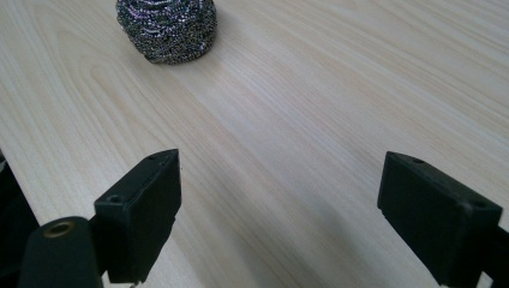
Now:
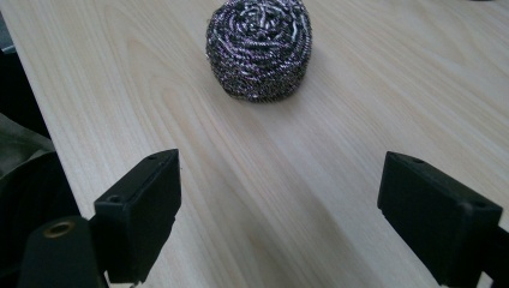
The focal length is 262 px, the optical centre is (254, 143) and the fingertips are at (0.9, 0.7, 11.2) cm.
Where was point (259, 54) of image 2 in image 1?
[157, 12]
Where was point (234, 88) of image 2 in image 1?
[148, 50]
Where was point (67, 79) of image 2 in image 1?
[2, 72]
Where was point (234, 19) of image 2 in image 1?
out of view
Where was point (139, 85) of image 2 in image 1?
[70, 67]
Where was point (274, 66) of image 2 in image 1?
[173, 21]
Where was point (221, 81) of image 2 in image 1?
[138, 47]
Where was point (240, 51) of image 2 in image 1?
[141, 12]
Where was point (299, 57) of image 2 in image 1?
[195, 11]
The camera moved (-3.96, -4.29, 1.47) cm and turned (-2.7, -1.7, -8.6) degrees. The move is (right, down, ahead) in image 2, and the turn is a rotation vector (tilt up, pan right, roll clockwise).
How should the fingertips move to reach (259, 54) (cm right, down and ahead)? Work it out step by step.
In image 1: (157, 12)
Lens distortion: small
Without the rotation = (157, 12) rotated by (2.7, 1.7, 8.6) degrees = (185, -15)
Parallax in x = 185 - 259 = -74 px
Pixels from centre = 185 - 254 = -69 px
Depth = (focal length · move right - pixels from centre · move ahead) / parallax = (262 · (-3.96) - (-69) · 1.47) / (-74) = (-1037.52 - (-101.43)) / (-74) = -936.09 / (-74) = 12.6 cm
Right of the camera = (x - centre x) · depth / focal length = (259 - 254) · 12.6 / 262 = 0.2 cm
Down from the camera = (y - centre y) · depth / focal length = (54 - 143) · 12.6 / 262 = -4.3 cm
Offset = (right, down, depth) - fingertips = (0.2, -4.3, 12.6) - (0.9, 0.7, 11.2) = (-0.7, -5.0, 1.4) cm
Is that point where the fingertips would close? no
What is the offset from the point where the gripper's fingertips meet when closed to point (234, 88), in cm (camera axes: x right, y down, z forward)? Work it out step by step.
In image 1: (148, 50)
Lens distortion: small
Without the rotation = (148, 50) rotated by (2.7, 1.7, 8.6) degrees = (171, 23)
Parallax in y = 23 - 88 = -65 px
Pixels from centre = 23 - 143 = -120 px
Depth = (focal length · move down - pixels from centre · move ahead) / parallax = (262 · (-4.29) - (-120) · 1.47) / (-65) = (-1123.98 - (-176.4)) / (-65) = -947.58 / (-65) = 14.6 cm
Right of the camera = (x - centre x) · depth / focal length = (234 - 254) · 14.6 / 262 = -1.1 cm
Down from the camera = (y - centre y) · depth / focal length = (88 - 143) · 14.6 / 262 = -3.1 cm
Offset = (right, down, depth) - fingertips = (-1.1, -3.1, 14.6) - (0.9, 0.7, 11.2) = (-2.0, -3.8, 3.4) cm
Is that point where the fingertips would close? no
